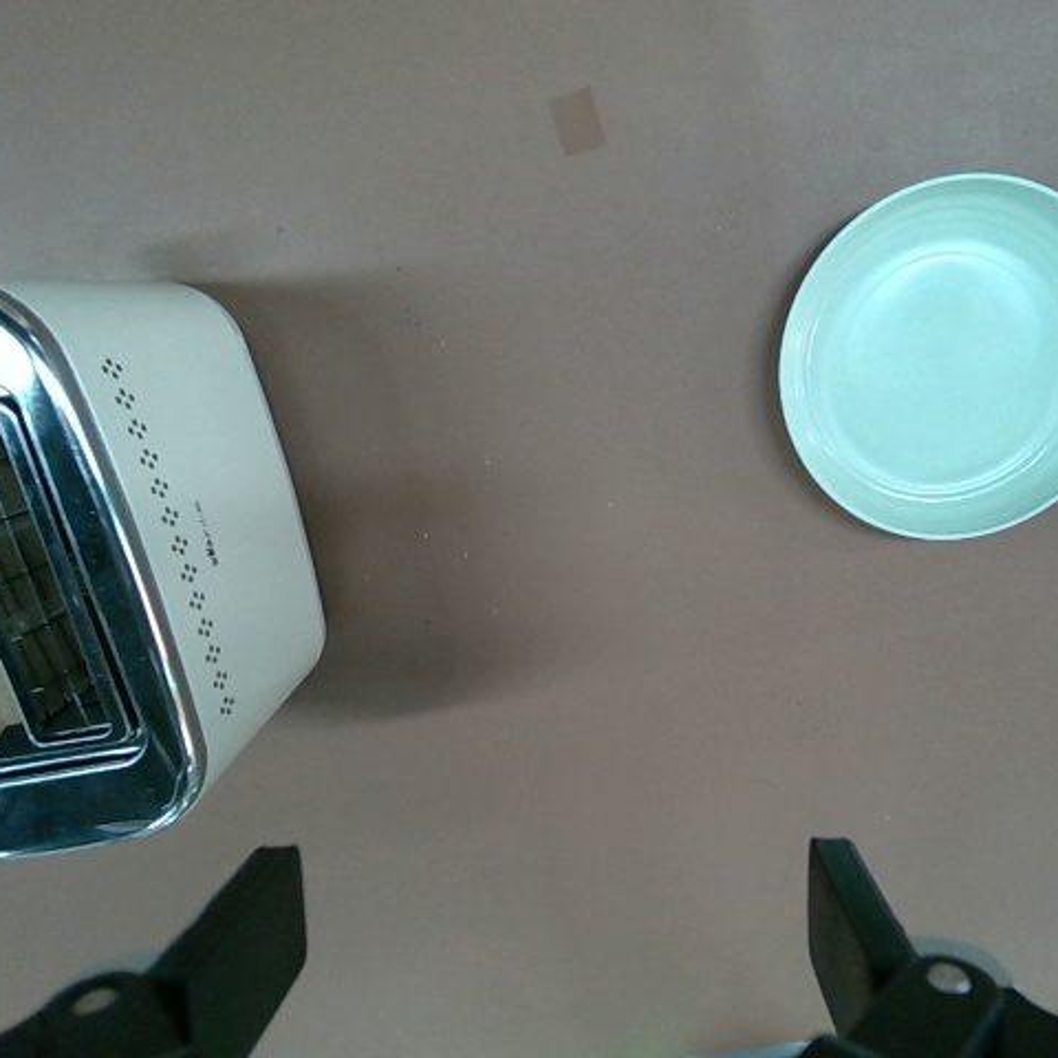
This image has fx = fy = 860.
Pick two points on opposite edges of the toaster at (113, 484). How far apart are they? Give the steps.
Physical size ~ 25.3 cm
Edge pixels: (113, 285), (113, 840)
Apparent size = 840 - 285 = 555 px
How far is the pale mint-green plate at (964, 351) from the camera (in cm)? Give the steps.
Physical size ~ 19.9 cm
Edge pixels: (961, 175), (961, 536)
Apparent size = 536 - 175 = 361 px
Distance = focal length * physical size / apparent size = 860 * 19.9 / 361 = 47.4 cm
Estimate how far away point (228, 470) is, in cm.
42.8
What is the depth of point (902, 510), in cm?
50.3
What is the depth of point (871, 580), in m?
0.528
